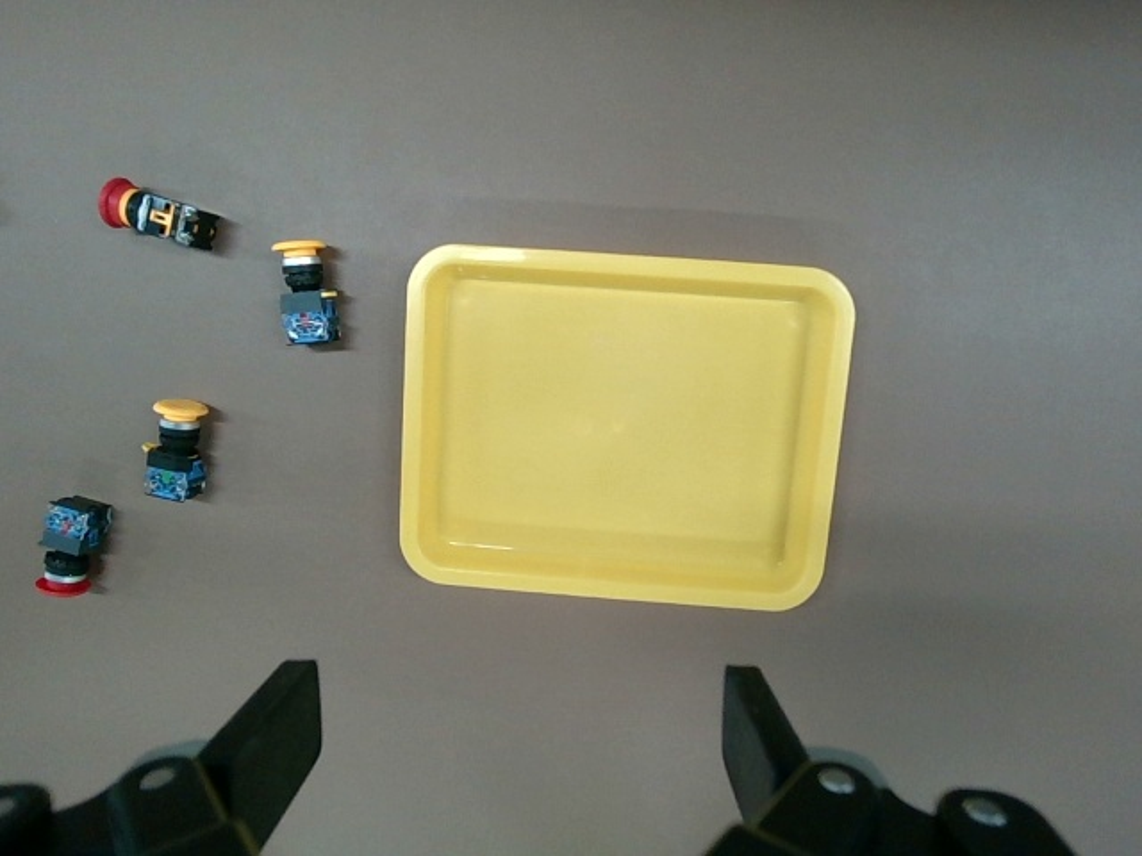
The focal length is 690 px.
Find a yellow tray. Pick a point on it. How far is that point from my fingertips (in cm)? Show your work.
Where the fingertips would meet: pixel (530, 682), depth: about 16.4 cm
Yellow tray: pixel (625, 268), depth: about 51.6 cm
Ahead = object depth - fingertip depth = 51.6 - 16.4 = 35.2 cm
Right of the fingertips: about 4.8 cm
Down from the fingertips: about -18.1 cm
Straight-line distance = sqrt(ahead^2 + right^2 + down^2) = sqrt(35.2^2 + 4.8^2 + (-18.1)^2) = 39.9 cm
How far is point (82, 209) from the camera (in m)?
0.553
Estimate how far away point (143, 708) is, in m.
0.613
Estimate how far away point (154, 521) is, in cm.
58.8
